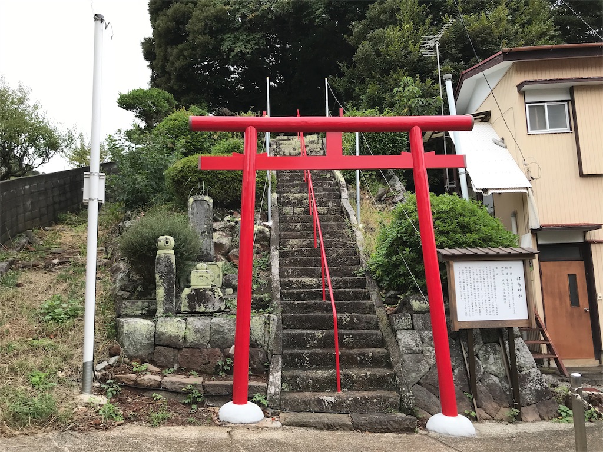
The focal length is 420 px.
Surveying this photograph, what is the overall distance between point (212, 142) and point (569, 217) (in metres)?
9.21

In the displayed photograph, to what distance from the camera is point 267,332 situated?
5.99m

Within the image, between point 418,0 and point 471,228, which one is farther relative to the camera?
point 418,0

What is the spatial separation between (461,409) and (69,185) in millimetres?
11190

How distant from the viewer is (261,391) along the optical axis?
5312 mm

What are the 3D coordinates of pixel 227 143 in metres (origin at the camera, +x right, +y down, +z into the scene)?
(-1.92, -2.13, 11.01)

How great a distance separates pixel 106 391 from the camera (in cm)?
521

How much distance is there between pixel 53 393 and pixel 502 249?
5805mm

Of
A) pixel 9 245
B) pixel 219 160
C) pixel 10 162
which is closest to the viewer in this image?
pixel 219 160

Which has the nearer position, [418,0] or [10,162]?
[10,162]

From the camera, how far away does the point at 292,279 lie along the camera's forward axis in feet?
23.5

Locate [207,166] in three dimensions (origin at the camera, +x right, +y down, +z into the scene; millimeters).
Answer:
(-1071, -681, 4832)

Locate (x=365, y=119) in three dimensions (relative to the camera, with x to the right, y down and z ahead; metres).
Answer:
(0.73, -1.21, 4.84)

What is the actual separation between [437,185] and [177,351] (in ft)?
36.3

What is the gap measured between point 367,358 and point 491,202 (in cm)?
773

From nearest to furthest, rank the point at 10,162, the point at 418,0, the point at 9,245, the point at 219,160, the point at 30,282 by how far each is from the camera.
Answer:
the point at 219,160
the point at 30,282
the point at 9,245
the point at 10,162
the point at 418,0

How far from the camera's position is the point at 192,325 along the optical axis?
5.85 metres

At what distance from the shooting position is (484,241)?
617 cm

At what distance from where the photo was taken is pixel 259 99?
22344 mm

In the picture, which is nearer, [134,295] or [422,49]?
[134,295]

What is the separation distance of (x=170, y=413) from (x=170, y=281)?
1.79 metres

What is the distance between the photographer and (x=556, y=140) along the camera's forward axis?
946 centimetres

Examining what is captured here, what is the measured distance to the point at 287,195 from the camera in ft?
33.5
